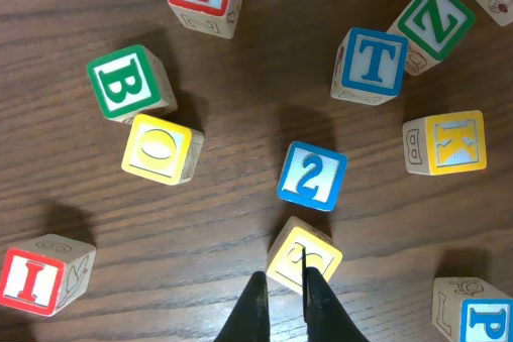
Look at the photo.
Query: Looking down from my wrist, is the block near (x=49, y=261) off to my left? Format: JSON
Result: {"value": true}
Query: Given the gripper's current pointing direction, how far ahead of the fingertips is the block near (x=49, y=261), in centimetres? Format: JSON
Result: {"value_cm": 6}
